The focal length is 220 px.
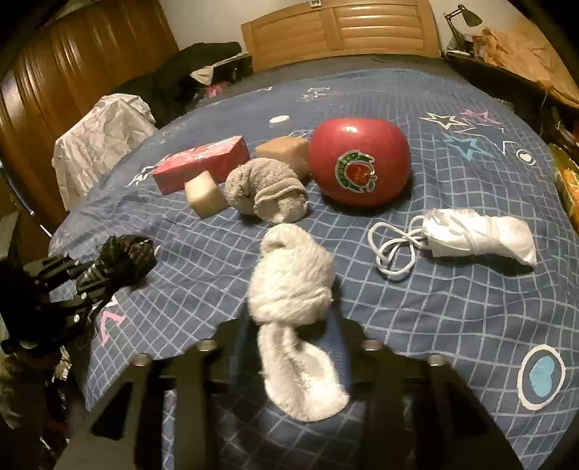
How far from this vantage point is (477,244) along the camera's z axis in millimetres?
93

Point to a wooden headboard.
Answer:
[340, 33]

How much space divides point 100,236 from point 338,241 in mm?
393

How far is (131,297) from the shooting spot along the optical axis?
0.536ft

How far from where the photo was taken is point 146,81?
1.18m

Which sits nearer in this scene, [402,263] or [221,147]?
[402,263]

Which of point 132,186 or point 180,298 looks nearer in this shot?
point 180,298

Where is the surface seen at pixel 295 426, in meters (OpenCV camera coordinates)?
(0.003, 0.083, 0.077)

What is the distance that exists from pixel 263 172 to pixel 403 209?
0.11m

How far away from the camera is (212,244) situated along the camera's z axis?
18.0cm

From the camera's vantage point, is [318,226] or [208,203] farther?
[208,203]

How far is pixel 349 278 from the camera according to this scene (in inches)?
5.00

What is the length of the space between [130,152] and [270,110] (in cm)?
82.4

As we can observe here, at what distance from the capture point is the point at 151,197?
0.29 m

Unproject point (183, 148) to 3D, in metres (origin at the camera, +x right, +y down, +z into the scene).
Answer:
(-0.252, -0.233, 0.449)

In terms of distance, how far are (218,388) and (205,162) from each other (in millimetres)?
244

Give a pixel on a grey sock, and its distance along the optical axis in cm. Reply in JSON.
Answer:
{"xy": [268, 189], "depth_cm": 15.8}

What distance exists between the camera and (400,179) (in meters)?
0.14

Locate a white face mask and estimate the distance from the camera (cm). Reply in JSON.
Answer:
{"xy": [473, 235], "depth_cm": 9.5}

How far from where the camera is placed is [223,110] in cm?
64.6

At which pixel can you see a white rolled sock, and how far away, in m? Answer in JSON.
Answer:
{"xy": [293, 281], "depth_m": 0.098}
